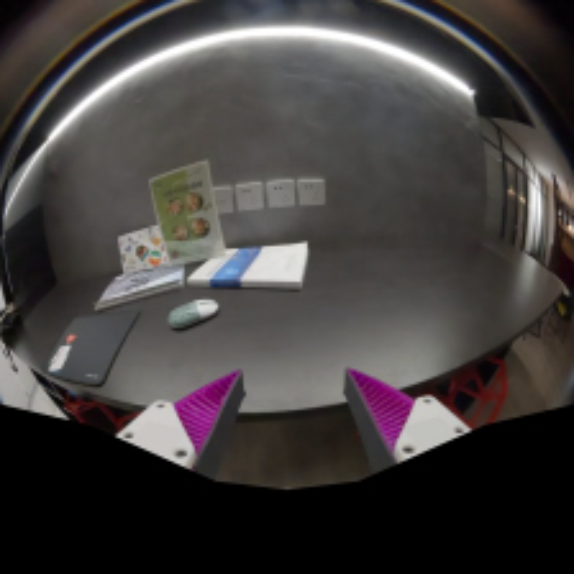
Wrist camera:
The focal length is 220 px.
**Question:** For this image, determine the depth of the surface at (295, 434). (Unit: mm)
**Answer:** 1094 millimeters.

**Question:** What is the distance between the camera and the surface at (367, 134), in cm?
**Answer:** 61.8 centimeters from the camera.

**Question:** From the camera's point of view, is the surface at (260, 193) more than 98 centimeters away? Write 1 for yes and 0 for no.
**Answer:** 0

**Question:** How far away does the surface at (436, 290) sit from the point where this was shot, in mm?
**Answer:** It's roughly 476 millimeters from the lens.

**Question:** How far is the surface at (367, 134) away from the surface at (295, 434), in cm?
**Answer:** Estimated: 149.1 centimeters.

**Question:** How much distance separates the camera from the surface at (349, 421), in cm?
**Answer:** Somewhere near 113.7 centimeters.

